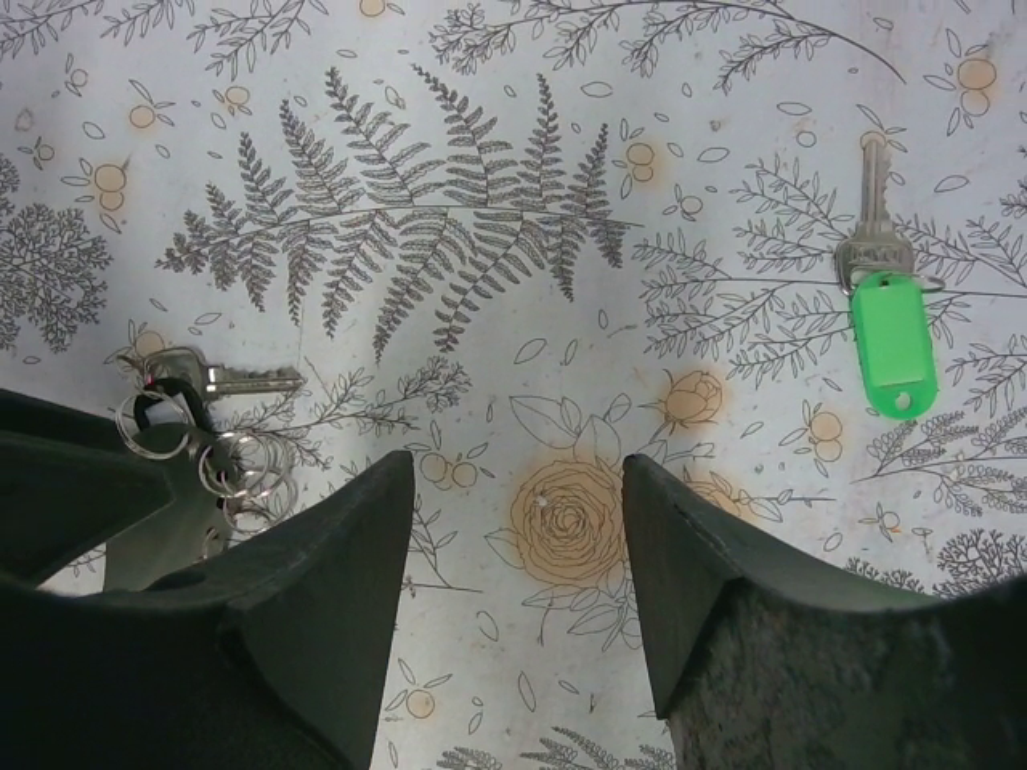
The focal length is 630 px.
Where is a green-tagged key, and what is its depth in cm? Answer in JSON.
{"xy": [893, 336], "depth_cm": 20.2}
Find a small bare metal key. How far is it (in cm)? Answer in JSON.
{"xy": [215, 380], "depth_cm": 20.9}
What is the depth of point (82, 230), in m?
0.21
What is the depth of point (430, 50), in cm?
21.3
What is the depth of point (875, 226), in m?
0.21
